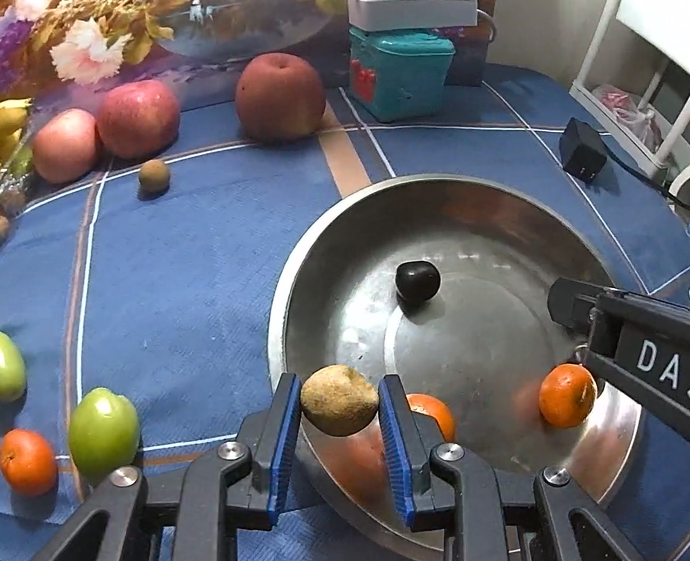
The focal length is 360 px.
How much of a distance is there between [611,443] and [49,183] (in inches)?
19.18

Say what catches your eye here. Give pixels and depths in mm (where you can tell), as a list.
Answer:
- steel bowl [306,252]: 184 mm
- orange [27,462]
- small kiwi [153,177]: 230 mm
- brown kiwi [338,399]: 109 mm
- black plum [417,281]: 197 mm
- teal box [399,72]: 263 mm

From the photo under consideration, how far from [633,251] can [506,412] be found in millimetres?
221

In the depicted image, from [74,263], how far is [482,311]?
284 millimetres

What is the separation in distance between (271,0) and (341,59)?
0.318ft

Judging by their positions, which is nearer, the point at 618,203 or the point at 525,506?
the point at 525,506

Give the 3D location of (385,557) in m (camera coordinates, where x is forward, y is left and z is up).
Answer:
(0.135, -0.021, -0.134)

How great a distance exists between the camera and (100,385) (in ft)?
0.544

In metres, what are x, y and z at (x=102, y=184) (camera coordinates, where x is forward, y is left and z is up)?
(0.244, 0.205, 0.083)

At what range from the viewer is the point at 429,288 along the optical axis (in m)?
0.200

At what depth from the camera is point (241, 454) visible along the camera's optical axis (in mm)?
75

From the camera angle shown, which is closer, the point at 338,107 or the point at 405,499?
the point at 405,499

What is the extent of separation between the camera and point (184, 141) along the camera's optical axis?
0.277 metres

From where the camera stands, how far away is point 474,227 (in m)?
0.236

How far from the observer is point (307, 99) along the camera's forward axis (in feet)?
0.819

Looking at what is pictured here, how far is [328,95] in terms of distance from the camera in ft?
1.089

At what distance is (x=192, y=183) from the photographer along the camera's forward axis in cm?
24.8

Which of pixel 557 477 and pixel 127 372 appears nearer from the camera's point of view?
pixel 557 477
